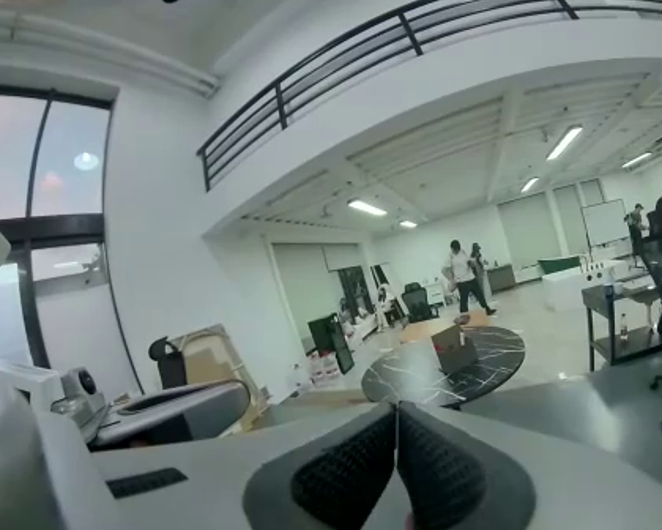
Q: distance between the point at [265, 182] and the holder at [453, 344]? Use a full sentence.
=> The vector from the point at [265, 182] to the holder at [453, 344] has a length of 2.44 m.
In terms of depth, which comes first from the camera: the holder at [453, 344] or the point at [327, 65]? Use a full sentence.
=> The nearer to the camera, of the holder at [453, 344] and the point at [327, 65], is the holder at [453, 344].
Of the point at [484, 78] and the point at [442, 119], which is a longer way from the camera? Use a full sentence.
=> Comparing the point at [442, 119] and the point at [484, 78], the more distant object is the point at [442, 119].
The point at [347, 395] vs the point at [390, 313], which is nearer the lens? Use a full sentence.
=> When the point at [347, 395] and the point at [390, 313] are compared by distance to the camera, the closer is the point at [347, 395].
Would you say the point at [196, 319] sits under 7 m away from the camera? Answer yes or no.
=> yes
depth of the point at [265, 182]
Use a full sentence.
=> The distance between the lens and the point at [265, 182] is 2.60 m.
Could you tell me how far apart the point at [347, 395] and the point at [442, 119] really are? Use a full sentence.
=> The point at [347, 395] and the point at [442, 119] are 3.64 m apart.
